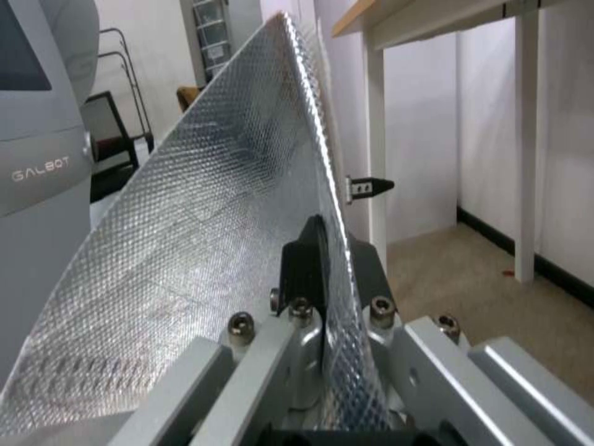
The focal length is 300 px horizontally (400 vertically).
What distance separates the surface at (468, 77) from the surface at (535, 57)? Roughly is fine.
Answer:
approximately 0.39 m
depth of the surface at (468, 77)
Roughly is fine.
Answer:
approximately 1.22 m
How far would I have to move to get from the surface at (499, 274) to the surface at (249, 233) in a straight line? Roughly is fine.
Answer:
approximately 1.18 m
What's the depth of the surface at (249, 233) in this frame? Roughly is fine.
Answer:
approximately 0.18 m
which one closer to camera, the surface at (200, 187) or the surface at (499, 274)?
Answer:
the surface at (200, 187)
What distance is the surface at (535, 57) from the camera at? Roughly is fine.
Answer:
approximately 0.84 m
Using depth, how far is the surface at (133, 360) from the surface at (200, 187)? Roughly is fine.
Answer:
approximately 0.08 m
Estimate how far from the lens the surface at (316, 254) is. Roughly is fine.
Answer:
approximately 0.12 m
